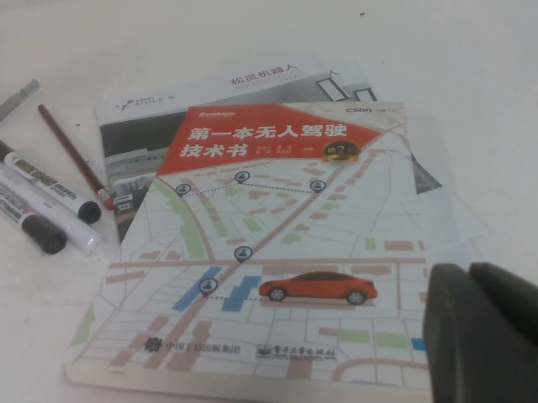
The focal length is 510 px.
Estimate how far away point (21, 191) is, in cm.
37.9
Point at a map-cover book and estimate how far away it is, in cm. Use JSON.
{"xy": [266, 279], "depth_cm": 28.1}
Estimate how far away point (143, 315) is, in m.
0.278
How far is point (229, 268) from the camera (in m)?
0.291
